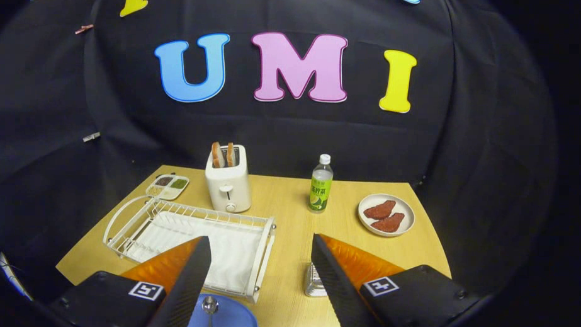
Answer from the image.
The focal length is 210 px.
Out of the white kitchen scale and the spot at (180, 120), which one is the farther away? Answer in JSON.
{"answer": null}
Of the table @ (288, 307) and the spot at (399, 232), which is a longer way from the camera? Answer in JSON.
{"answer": "spot at (399, 232)"}
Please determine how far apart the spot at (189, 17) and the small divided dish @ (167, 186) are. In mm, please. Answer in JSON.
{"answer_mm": 779}
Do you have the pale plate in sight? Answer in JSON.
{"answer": true}
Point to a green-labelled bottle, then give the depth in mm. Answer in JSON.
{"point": [320, 185], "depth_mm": 585}
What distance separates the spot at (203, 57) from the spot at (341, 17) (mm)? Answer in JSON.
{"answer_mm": 561}
